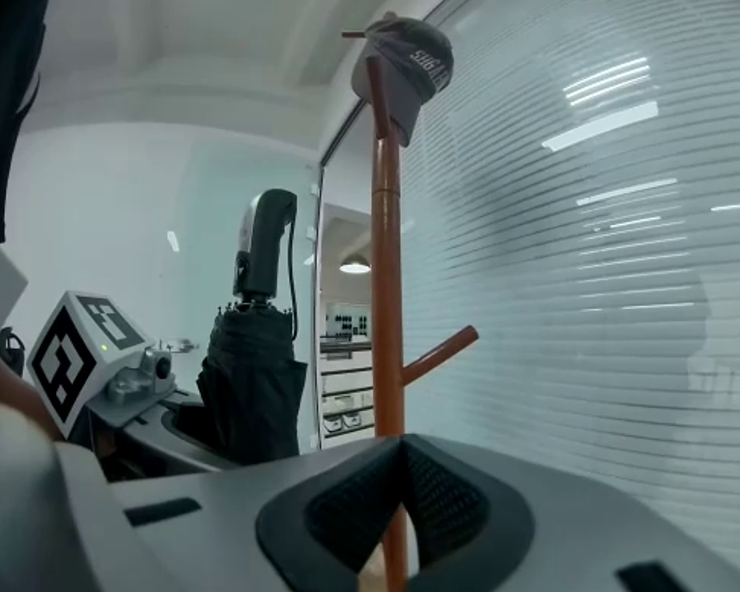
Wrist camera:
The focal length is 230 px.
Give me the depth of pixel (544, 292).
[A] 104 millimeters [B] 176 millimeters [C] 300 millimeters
C
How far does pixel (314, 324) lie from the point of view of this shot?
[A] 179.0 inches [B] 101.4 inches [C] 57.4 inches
C
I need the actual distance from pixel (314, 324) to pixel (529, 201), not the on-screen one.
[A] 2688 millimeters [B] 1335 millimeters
B
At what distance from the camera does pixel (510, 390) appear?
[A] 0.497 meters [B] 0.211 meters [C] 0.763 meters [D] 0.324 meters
D
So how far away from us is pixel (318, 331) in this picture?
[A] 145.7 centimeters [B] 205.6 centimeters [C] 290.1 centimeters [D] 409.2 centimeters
A
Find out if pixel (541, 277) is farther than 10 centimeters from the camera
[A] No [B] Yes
B
